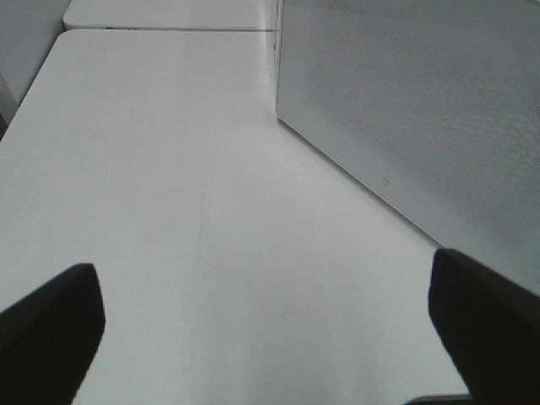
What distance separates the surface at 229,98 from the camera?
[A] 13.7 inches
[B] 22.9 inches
B
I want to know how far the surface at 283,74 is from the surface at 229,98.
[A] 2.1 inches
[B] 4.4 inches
B
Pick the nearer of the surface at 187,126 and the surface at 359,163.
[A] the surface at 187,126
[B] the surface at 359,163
B
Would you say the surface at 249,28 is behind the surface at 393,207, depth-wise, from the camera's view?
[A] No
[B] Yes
B
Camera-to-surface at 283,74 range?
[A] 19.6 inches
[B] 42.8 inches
A
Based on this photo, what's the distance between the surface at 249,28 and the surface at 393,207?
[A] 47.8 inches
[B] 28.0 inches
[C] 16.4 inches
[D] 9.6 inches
C
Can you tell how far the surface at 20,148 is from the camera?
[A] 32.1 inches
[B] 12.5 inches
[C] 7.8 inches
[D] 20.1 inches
D
